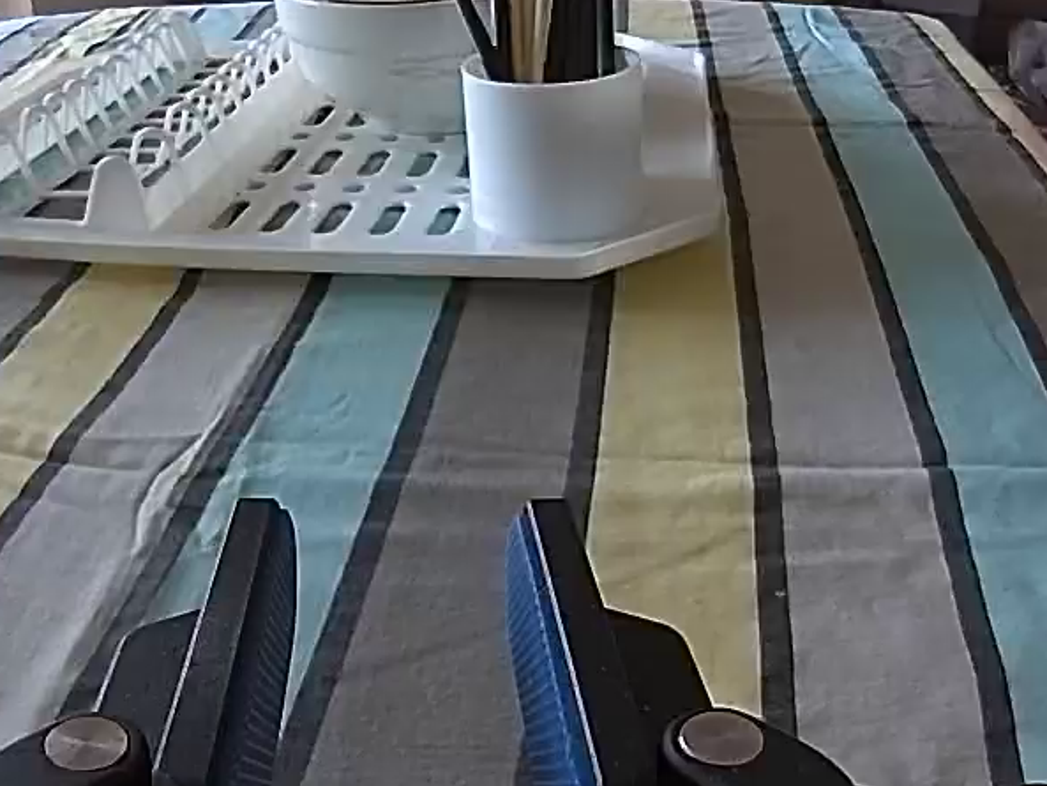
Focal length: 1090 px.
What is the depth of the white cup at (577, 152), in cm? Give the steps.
True size ≈ 6.3 cm
Opposite edges: (468, 155), (641, 151)
Apparent size = √((641 - 468)² + (155 - 151)²) = 173 px
Depth = focal length × true size / apparent size = 1090 × 6.3 / 173 = 39.7 cm
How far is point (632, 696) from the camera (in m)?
0.085
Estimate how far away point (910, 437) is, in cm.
29.1
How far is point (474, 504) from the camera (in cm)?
28.4
